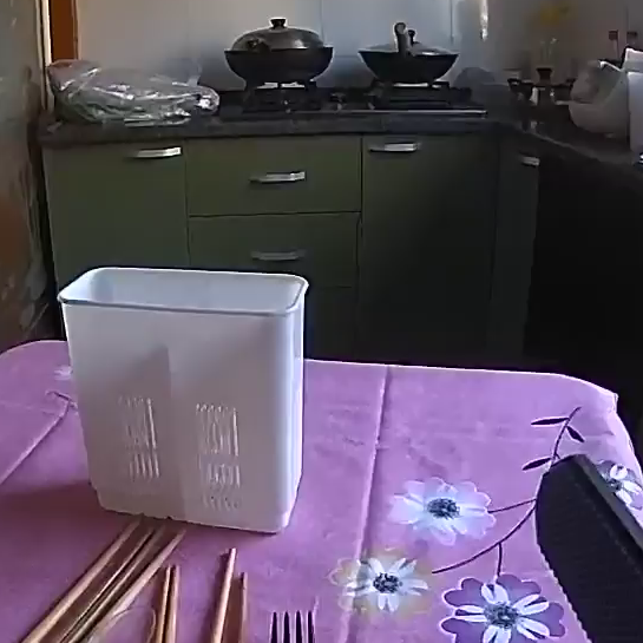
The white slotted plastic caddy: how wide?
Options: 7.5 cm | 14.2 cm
14.2 cm
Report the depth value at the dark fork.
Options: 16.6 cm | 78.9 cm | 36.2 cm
36.2 cm
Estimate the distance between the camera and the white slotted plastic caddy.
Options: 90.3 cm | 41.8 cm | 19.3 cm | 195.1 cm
41.8 cm
